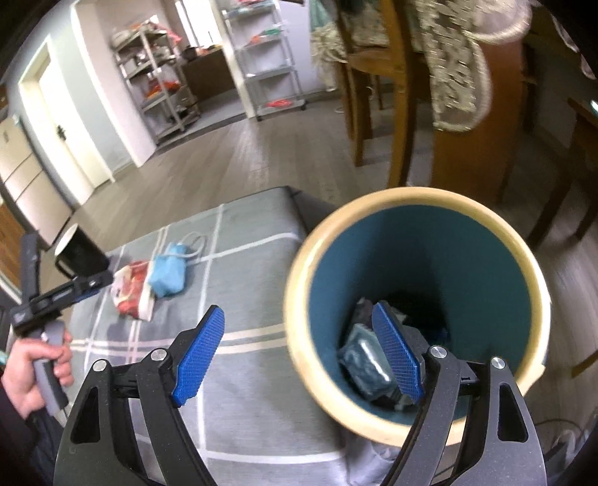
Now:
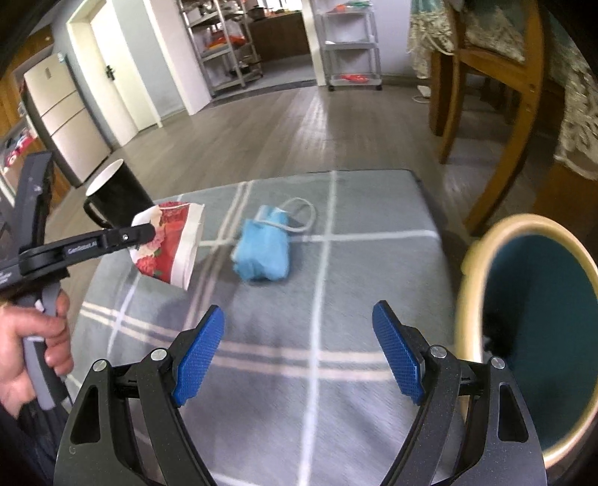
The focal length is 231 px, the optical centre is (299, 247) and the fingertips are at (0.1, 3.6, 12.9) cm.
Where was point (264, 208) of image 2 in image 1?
[170, 244]
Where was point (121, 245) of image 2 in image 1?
[90, 289]
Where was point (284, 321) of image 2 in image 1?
[182, 319]
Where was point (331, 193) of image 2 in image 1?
[217, 223]
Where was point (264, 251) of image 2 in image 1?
[166, 275]
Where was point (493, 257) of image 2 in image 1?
[330, 240]
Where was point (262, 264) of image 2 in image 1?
[166, 284]
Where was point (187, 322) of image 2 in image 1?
[130, 335]
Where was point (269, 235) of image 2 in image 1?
[170, 263]
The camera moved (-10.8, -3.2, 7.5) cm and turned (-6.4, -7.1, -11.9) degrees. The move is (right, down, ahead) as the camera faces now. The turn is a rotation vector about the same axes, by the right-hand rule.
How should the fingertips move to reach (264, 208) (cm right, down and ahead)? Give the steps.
Match in image 1: (170, 244)
Lens distortion: too large to triangulate
Estimated depth ~ 25.2 cm
Right of the camera = (x - centre x) * depth / focal length = (264 - 299) * 25.2 / 231 = -3.8 cm
Down from the camera = (y - centre y) * depth / focal length = (208 - 247) * 25.2 / 231 = -4.3 cm
From the fingertips = (right, down, depth) - fingertips = (-3.8, -4.3, 25.2) - (0.1, 3.6, 12.9) = (-3.9, -7.9, 12.3) cm
Between the fingers? no
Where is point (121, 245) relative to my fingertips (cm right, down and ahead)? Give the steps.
Match in image 1: (90, 289)
Lens distortion: too large to triangulate
Estimated depth ~ 16.2 cm
Right of the camera ~ -16.1 cm
Down from the camera ~ -0.2 cm
From the fingertips = (right, down, depth) - fingertips = (-16.1, -0.2, 16.2) - (0.1, 3.6, 12.9) = (-16.2, -3.8, 3.3) cm
Between the fingers? no
